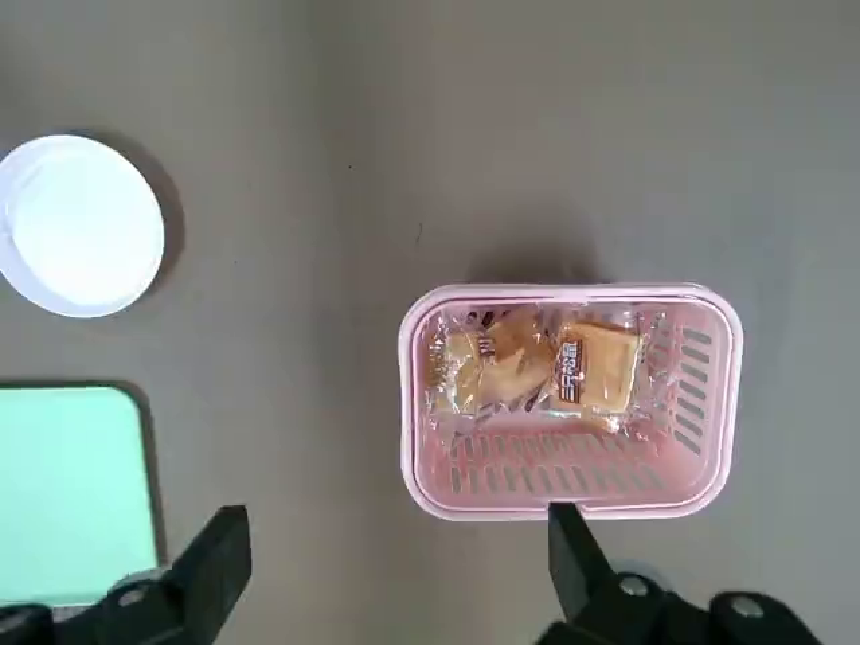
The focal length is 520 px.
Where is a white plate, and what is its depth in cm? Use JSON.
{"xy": [82, 225], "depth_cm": 54.3}
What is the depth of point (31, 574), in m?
0.620
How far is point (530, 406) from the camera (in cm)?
54.8
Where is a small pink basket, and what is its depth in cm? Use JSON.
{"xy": [518, 464], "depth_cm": 51.1}
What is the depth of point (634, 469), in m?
0.494
